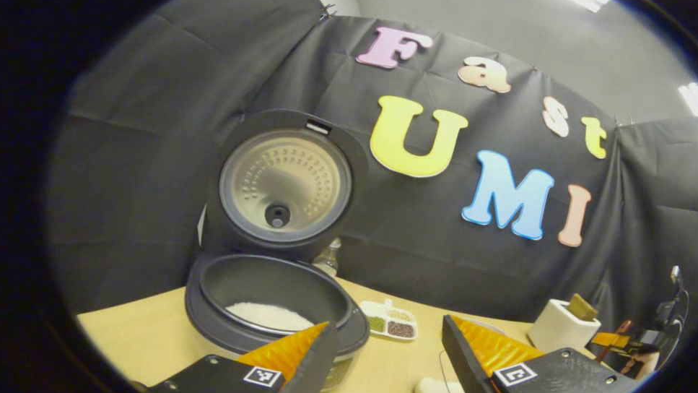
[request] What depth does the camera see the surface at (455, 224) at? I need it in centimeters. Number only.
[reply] 76.0
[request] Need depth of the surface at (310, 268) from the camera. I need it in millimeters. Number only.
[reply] 408
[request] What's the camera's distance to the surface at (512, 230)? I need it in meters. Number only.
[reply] 0.708
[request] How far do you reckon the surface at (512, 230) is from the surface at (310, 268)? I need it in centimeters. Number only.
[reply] 75.4
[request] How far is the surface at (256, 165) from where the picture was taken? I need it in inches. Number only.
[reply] 13.2
